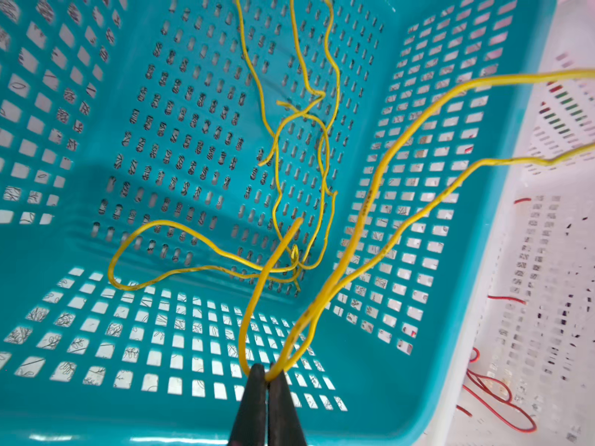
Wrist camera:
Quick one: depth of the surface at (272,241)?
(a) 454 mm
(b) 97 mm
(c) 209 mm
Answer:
(c)
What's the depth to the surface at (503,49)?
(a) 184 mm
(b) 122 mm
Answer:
(a)
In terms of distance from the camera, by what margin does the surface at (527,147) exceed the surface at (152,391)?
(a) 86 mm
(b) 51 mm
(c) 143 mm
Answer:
(a)
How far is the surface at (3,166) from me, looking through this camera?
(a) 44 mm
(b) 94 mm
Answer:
(b)
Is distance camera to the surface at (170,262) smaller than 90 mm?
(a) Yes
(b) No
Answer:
(b)
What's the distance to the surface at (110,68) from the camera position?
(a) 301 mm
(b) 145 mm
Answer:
(b)
